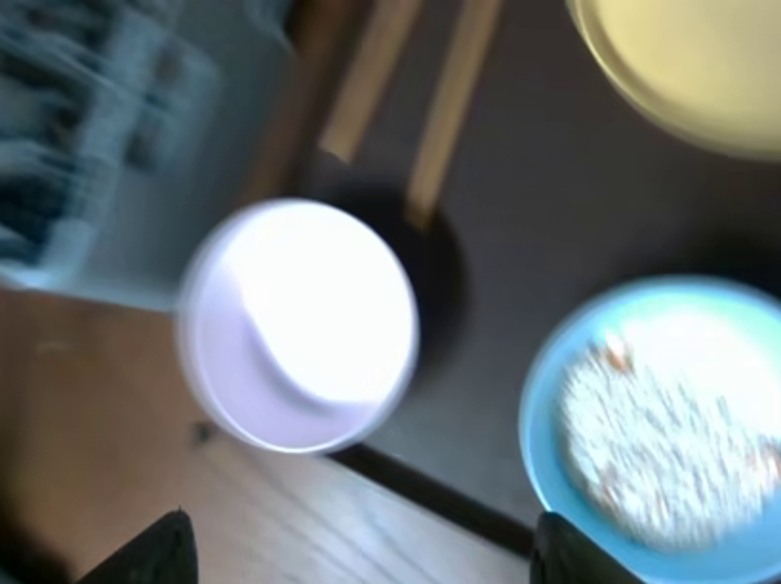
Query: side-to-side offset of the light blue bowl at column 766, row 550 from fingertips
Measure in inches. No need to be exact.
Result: Right 6 in.
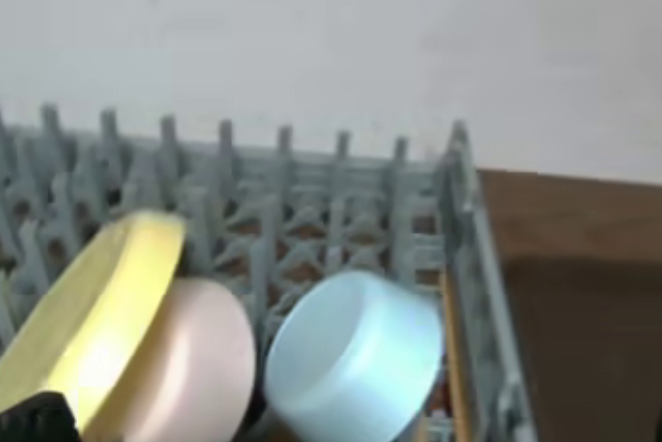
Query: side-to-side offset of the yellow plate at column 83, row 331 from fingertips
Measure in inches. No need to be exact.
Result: Left 5 in.
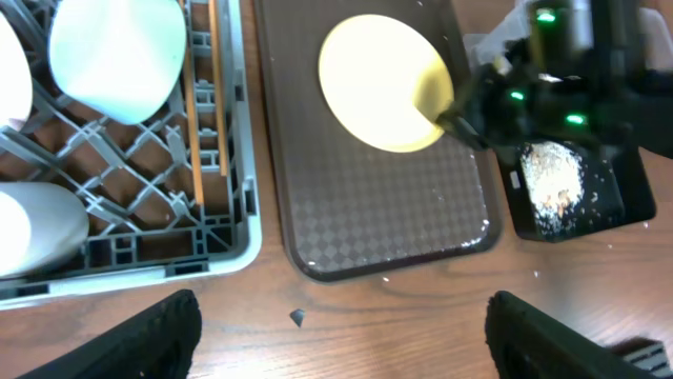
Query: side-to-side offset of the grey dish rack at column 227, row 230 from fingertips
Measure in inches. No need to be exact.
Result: Left 4 in.
